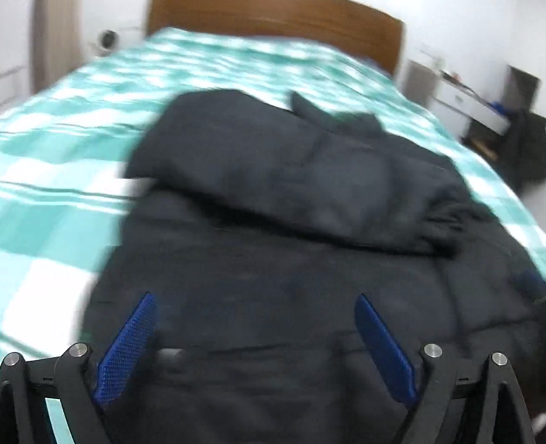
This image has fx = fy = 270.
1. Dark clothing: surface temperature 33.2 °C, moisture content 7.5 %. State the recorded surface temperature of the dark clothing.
33.2 °C
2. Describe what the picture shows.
A gripper with blue finger pads faces dark clothing laid on a bed with green and white bedding and a wooden headboard.
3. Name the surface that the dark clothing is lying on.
It is lying on a bed with green and white patterned bedding.
4. How far is the large black puffer jacket at <298, 246> from me, looking through this camera, in millimeters?
Roughly 182 mm
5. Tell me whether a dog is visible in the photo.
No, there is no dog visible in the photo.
6. For the log: distance between the large black puffer jacket at <298, 246> and the spot at <272, 319>, in millimeters?
Roughly 60 mm
